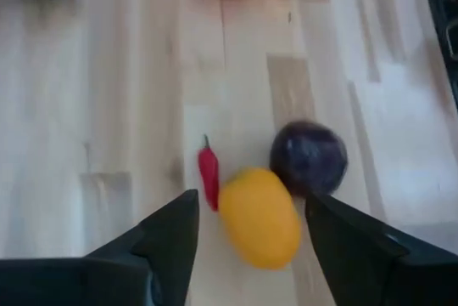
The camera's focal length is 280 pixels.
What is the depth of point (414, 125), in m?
0.301
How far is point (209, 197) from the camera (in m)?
0.225
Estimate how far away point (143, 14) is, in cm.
26.2
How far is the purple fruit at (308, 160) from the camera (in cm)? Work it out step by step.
Physical size ≈ 6.1 cm
Edges: (272, 143), (343, 176)
Size in the image = √((343 − 272)² + (176 − 143)²) = 78 px
Depth = focal length × physical size / size in the image = 280 × 6.1 / 78 = 21.9 cm
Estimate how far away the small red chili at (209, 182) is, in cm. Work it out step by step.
Physical size ≈ 6.5 cm
Edges: (206, 135), (211, 208)
Size in the image = √((211 − 206)² + (208 − 135)²) = 73 px
Depth = focal length × physical size / size in the image = 280 × 6.5 / 73 = 24.9 cm
